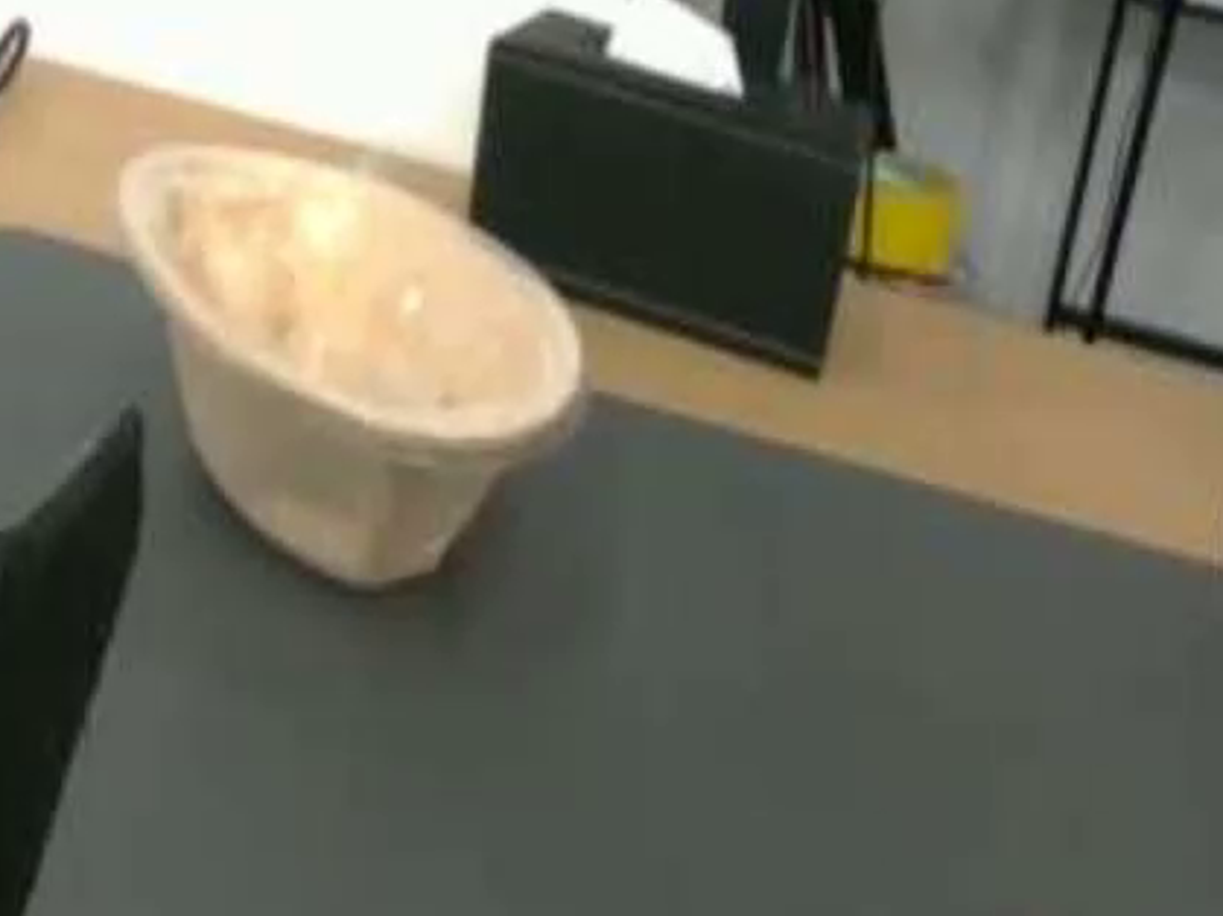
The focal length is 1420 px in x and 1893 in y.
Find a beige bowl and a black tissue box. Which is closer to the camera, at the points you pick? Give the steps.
Beige bowl: at (337, 409), depth ≈ 41.7 cm
Black tissue box: at (678, 205), depth ≈ 73.1 cm
Compare the depths: 41.7 < 73.1
Answer: beige bowl
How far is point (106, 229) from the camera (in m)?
0.704
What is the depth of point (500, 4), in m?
0.892
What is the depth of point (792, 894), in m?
0.404
